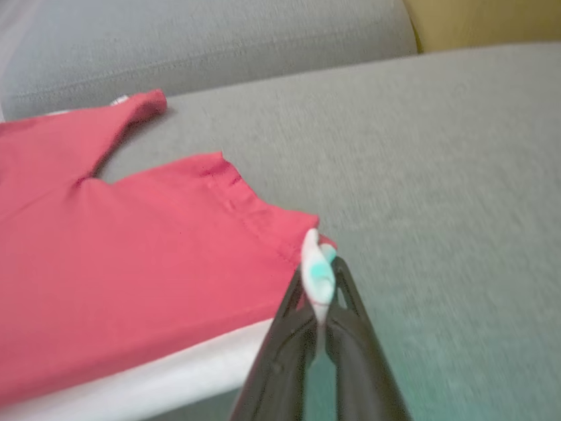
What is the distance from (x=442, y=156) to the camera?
201mm

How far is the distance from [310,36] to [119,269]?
0.358 m

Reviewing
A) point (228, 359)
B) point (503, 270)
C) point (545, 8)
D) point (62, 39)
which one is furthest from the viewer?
point (62, 39)

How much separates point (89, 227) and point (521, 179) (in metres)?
0.250

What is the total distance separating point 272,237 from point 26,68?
466 millimetres

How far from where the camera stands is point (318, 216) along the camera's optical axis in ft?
0.606

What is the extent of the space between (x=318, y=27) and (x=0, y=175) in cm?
35.0

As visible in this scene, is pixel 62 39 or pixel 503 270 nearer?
pixel 503 270

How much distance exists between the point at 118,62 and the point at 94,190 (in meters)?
0.282

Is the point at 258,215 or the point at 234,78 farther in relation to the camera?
the point at 234,78

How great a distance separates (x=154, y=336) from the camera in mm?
142

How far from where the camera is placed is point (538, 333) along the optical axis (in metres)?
0.129

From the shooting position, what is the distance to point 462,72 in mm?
260

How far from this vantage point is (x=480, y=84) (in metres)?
0.245

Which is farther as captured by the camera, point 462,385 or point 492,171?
point 492,171

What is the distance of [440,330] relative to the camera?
0.137m

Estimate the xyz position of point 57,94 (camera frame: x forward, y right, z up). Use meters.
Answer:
(0.443, -0.270, 0.141)

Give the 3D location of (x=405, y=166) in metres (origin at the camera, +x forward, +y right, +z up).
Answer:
(0.199, 0.077, 0.027)

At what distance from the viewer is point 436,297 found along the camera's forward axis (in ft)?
0.480

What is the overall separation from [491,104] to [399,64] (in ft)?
0.286

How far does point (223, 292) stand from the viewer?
15.1 cm

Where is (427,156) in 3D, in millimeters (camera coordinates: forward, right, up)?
(202, 92, 34)

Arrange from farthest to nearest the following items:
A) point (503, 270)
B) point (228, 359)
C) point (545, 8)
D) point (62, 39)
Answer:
point (62, 39), point (545, 8), point (503, 270), point (228, 359)
